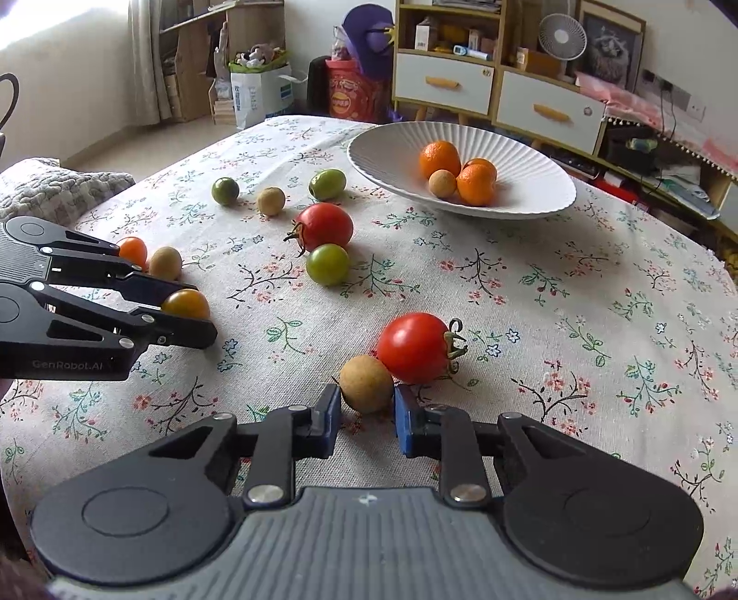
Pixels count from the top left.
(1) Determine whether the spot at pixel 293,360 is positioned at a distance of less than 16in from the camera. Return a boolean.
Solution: True
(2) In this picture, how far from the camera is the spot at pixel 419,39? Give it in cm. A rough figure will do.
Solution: About 92cm
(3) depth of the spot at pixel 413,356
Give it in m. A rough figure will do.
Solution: About 0.16m
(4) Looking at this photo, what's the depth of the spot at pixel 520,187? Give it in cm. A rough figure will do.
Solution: About 29cm
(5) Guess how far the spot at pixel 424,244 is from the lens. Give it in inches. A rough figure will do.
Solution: About 10in
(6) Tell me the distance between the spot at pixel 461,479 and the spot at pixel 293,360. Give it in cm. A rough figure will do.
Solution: About 13cm
